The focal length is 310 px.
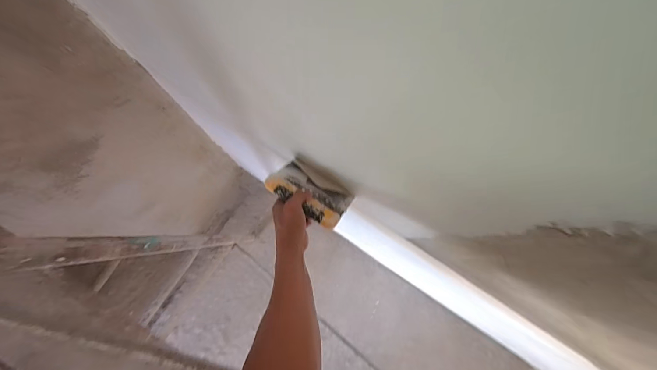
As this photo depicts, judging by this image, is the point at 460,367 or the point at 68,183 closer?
the point at 68,183

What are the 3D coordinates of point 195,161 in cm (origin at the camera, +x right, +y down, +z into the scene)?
(-57.2, -10.1, 135.2)

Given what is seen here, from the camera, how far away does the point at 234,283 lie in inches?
72.66

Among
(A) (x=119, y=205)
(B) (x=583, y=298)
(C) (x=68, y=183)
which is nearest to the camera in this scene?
(B) (x=583, y=298)

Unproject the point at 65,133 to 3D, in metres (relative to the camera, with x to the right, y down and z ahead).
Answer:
(-0.605, -0.119, 0.723)

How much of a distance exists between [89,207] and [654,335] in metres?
1.219

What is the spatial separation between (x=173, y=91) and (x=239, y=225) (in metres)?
1.081

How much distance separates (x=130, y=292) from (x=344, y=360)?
1.330 meters

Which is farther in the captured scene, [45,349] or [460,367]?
[460,367]

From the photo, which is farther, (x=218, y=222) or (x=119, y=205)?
(x=218, y=222)

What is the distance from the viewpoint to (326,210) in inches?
21.80

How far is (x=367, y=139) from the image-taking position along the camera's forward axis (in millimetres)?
607

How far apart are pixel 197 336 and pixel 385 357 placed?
3.634 ft

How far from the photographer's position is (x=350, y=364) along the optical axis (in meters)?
1.830

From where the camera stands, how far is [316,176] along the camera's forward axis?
62.8cm

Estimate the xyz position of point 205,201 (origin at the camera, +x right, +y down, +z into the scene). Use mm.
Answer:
(-673, 87, 1716)

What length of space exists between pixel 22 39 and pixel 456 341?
220.8 centimetres

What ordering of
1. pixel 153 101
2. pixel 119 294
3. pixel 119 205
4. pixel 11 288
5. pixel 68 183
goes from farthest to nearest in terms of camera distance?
pixel 119 294 > pixel 119 205 > pixel 153 101 > pixel 68 183 > pixel 11 288

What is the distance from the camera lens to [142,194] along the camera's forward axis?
1129 millimetres

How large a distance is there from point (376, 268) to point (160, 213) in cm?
122.3

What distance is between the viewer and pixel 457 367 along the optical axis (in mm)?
1875

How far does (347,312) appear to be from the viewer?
75.34 inches

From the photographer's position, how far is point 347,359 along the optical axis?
1.836m
